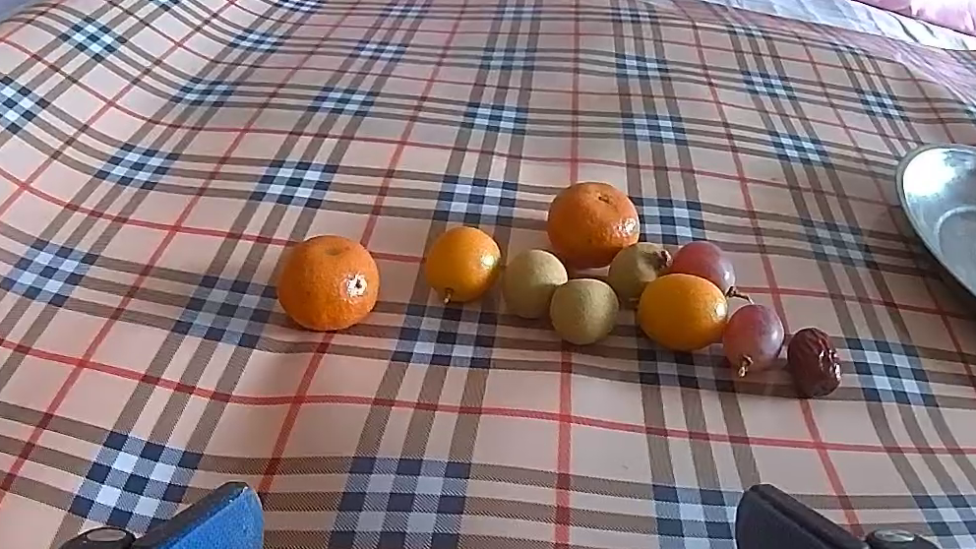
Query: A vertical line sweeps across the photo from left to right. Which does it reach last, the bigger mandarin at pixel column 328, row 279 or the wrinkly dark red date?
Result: the wrinkly dark red date
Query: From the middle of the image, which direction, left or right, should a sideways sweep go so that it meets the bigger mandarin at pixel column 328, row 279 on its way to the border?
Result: left
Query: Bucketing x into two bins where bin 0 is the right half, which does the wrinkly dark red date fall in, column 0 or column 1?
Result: column 0
